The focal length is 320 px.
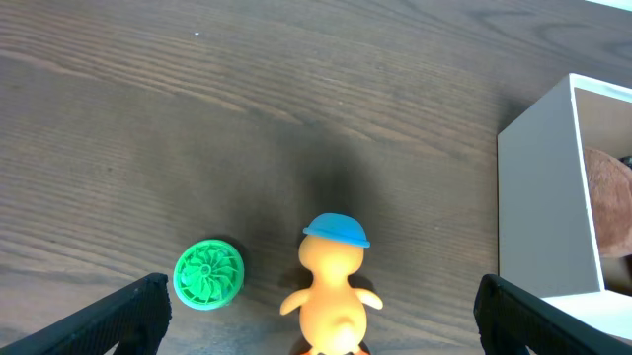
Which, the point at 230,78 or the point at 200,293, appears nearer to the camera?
the point at 200,293

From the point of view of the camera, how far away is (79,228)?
0.878 ft

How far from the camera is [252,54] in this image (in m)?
0.370

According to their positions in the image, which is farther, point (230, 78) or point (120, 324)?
point (230, 78)

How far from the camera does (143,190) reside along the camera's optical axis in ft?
0.945

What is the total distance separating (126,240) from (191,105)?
0.146 m

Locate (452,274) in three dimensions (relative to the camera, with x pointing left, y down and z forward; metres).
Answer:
(-0.123, 0.088, 0.291)

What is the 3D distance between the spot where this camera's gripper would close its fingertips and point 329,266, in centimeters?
15.0

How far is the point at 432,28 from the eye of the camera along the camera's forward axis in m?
0.427

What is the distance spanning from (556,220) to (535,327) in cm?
21.6

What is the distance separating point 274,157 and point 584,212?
9.91 inches

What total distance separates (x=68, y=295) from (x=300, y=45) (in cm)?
33.5

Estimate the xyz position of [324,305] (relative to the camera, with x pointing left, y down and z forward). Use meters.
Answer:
(-0.004, 0.089, 0.226)

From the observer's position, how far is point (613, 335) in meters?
0.290

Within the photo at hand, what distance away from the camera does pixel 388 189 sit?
1.046 ft

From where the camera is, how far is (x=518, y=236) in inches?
11.10

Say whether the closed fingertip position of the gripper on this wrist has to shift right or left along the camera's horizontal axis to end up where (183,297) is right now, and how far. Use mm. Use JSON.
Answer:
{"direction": "left", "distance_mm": 98}

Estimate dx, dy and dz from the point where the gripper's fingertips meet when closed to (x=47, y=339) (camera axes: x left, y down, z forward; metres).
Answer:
(0.049, -0.004, -0.037)

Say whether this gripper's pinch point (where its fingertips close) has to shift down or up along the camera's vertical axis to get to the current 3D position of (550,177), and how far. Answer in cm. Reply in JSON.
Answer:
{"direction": "up", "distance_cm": 3.4}

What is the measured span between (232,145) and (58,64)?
207mm

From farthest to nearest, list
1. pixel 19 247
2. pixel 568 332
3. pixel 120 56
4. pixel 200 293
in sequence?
pixel 120 56 > pixel 19 247 > pixel 200 293 > pixel 568 332

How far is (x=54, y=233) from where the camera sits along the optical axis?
0.264 meters

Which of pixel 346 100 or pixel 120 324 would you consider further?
pixel 346 100

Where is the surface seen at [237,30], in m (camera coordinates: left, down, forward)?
(0.097, -0.179, 0.384)

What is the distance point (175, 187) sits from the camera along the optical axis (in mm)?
293

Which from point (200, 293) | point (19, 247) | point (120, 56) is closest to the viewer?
point (200, 293)

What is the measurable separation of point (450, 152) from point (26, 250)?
39.9 cm
